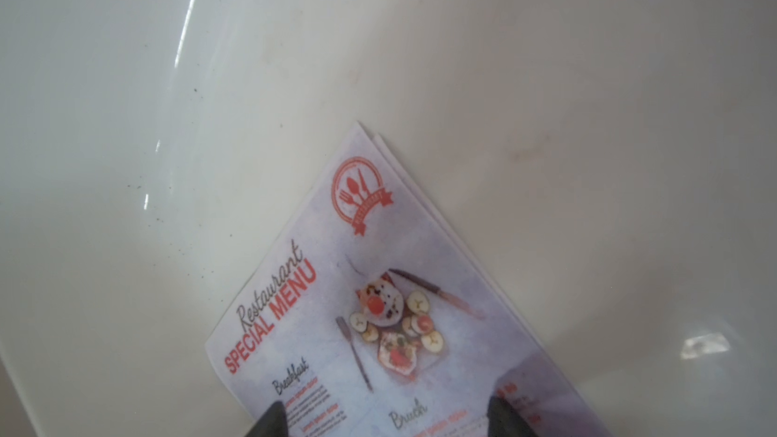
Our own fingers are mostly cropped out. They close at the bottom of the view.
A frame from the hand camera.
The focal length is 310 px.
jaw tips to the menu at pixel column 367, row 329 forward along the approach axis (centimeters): 2.9
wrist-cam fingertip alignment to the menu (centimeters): left 1.0 and up 0.8
